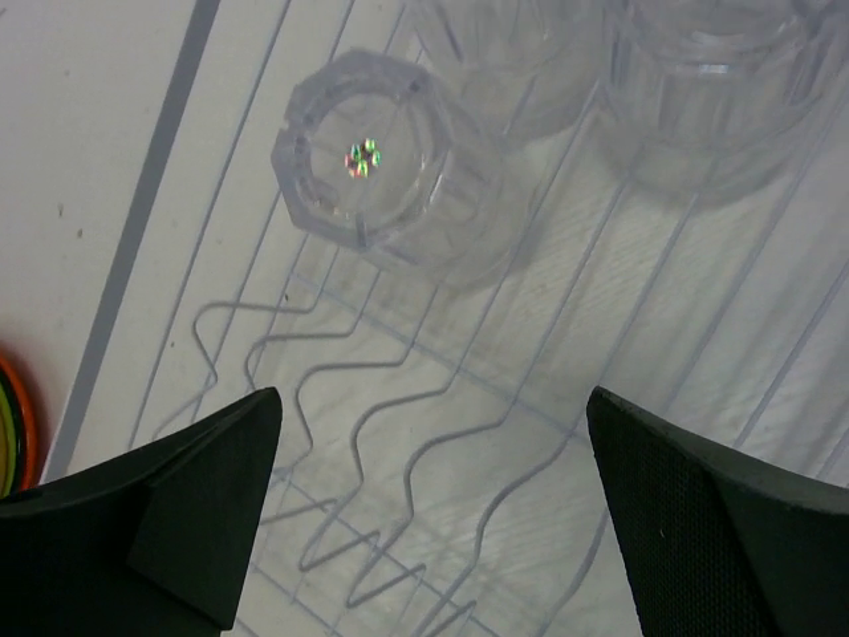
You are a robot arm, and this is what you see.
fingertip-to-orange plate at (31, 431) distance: 15.3 inches
